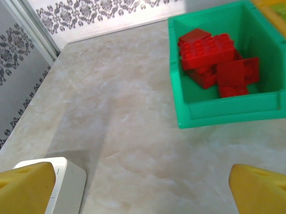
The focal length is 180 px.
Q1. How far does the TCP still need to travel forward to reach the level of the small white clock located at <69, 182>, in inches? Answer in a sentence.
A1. Projected onto the approach axis, the distance from the fingertips to the small white clock located at <69, 182> comes to 2.7 in.

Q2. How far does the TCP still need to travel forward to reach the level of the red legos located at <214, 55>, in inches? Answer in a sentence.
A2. Projected onto the approach axis, the distance from the fingertips to the red legos located at <214, 55> comes to 6.3 in.

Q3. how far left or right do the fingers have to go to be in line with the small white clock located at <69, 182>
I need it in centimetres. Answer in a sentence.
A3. The off-center distance of the small white clock located at <69, 182> from the gripper centerline is 8.0 cm to the left.

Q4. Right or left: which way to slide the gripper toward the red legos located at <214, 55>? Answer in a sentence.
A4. For alignment with the red legos located at <214, 55>, the direction of travel is right.

